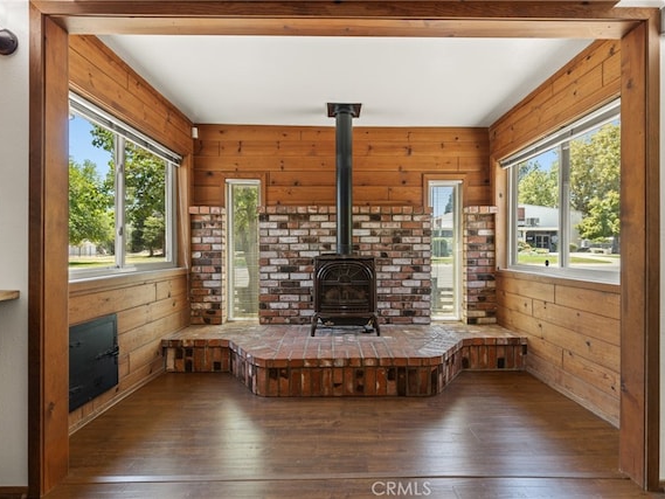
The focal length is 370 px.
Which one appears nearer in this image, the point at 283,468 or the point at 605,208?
the point at 283,468

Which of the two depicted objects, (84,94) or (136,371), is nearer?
(84,94)

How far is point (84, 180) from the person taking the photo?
2330 mm

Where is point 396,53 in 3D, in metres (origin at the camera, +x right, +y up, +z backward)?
(0.41, 1.25, -2.34)

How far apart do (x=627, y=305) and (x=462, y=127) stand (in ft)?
8.55

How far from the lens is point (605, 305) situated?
2175mm

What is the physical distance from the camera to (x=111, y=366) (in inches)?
96.0

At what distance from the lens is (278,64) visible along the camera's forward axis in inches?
98.4

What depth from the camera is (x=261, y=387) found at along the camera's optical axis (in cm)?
257

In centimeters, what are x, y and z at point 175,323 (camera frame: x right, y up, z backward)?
(-140, -66, -334)

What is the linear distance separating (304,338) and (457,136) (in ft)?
8.17

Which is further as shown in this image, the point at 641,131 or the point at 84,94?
the point at 84,94

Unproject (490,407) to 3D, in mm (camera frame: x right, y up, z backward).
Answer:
(1020, -1018, -2367)

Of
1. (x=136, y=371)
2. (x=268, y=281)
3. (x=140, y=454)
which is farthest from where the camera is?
(x=268, y=281)

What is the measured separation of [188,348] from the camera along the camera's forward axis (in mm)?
3089

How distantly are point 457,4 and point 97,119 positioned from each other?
2186 millimetres

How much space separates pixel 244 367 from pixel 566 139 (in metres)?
2.85

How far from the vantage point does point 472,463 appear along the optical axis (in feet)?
5.71

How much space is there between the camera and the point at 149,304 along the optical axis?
2906 mm

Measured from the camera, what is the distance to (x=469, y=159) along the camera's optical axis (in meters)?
3.72

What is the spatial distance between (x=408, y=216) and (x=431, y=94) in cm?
116

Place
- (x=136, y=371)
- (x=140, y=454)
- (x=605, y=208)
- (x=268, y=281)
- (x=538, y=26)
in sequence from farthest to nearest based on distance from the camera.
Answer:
(x=268, y=281), (x=136, y=371), (x=605, y=208), (x=140, y=454), (x=538, y=26)

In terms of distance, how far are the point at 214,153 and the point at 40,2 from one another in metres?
2.21
